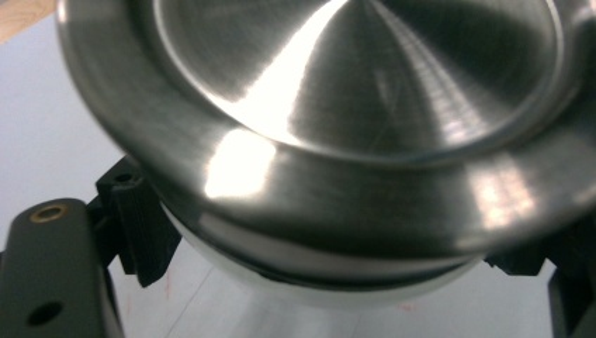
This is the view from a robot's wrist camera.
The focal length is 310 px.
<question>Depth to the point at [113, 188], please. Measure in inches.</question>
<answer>2.9 in</answer>
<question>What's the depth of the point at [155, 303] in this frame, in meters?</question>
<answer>0.179 m</answer>
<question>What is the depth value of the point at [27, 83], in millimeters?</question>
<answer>267 mm</answer>
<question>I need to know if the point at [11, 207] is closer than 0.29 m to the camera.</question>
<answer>yep</answer>
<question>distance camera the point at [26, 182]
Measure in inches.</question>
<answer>8.6 in</answer>
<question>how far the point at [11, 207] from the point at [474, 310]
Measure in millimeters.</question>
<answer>308 mm</answer>
